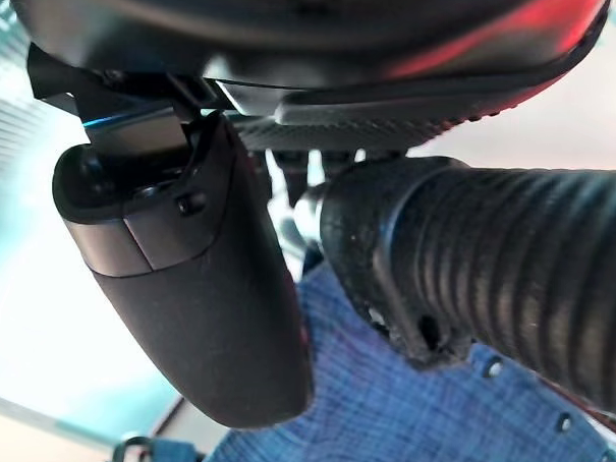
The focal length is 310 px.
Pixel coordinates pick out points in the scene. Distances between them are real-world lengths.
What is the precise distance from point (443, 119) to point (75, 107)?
2.81 inches

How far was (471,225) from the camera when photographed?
7.2cm

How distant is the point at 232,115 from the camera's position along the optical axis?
0.244 ft

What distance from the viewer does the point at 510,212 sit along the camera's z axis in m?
0.066

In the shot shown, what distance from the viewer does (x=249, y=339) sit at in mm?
71

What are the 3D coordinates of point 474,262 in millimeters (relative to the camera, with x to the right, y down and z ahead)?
(38, 7, 69)

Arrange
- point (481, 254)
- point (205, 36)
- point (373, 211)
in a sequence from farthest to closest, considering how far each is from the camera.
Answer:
point (373, 211), point (481, 254), point (205, 36)

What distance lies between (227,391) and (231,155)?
2.29 inches

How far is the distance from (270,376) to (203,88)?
0.068 meters

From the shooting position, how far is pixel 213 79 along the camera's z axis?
5.3 centimetres

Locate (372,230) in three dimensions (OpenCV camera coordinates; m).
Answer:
(0.019, 0.000, 0.091)

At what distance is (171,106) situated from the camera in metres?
0.056

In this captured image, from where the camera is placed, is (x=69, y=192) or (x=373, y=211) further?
(x=373, y=211)

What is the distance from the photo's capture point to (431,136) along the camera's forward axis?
0.085m

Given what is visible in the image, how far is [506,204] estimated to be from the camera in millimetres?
68

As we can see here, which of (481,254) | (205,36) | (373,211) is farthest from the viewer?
(373,211)

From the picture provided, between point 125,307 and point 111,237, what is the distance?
1.7 centimetres

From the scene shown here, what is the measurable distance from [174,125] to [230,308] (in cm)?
3.8

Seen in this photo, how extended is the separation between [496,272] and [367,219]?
3.8cm

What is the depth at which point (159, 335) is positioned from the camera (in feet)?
0.216

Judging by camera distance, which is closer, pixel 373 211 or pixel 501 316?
pixel 501 316

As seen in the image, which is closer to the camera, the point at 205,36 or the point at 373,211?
the point at 205,36

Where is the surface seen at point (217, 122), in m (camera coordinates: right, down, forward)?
(-0.018, -0.021, 0.061)
